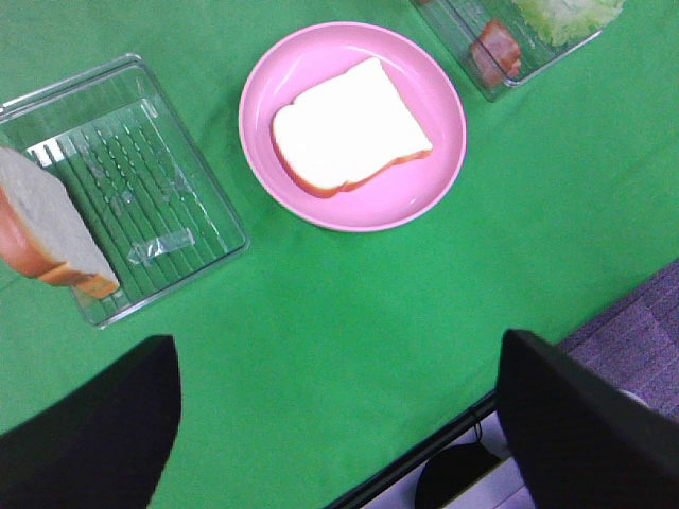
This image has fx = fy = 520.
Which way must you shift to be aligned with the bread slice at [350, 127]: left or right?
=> right
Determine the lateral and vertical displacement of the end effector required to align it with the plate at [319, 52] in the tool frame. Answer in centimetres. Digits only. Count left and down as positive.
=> 1.1, -5.4
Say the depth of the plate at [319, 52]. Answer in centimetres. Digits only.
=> 51.3
